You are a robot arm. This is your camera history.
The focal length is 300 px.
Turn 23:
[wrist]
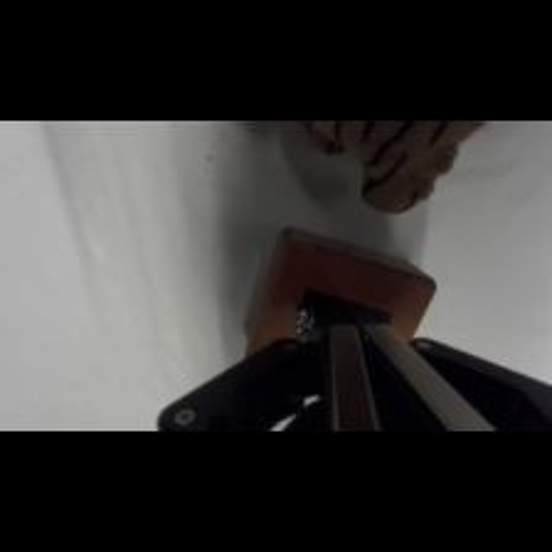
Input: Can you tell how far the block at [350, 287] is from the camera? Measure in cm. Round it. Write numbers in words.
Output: Sixteen centimetres
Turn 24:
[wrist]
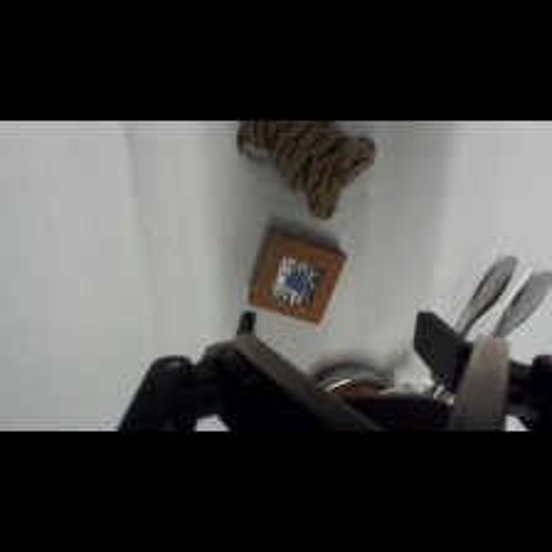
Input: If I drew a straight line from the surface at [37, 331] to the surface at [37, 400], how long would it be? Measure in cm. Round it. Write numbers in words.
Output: Eleven centimetres
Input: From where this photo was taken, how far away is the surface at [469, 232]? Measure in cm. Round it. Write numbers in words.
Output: Thirty-six centimetres
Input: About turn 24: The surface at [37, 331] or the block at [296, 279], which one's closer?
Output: The block at [296, 279]
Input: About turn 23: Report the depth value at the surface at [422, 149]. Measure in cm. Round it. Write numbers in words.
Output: Eleven centimetres
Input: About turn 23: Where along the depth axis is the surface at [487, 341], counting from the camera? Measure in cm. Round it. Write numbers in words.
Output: Twenty-two centimetres
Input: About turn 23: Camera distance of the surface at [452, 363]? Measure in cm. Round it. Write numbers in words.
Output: Ten centimetres
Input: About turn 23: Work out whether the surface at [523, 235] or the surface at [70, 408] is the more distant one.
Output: The surface at [70, 408]
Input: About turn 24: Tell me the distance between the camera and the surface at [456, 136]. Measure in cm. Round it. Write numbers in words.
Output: Thirty-three centimetres
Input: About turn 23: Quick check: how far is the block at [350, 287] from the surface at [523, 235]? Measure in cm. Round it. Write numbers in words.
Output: Thirteen centimetres
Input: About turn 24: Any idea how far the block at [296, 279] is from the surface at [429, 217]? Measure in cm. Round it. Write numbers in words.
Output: Eighteen centimetres
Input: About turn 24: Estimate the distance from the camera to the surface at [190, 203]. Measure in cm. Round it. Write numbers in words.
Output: Thirty-five centimetres
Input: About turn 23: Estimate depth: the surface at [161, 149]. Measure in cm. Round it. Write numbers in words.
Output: Seventeen centimetres
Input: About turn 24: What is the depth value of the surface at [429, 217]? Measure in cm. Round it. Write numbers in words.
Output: Thirty-six centimetres
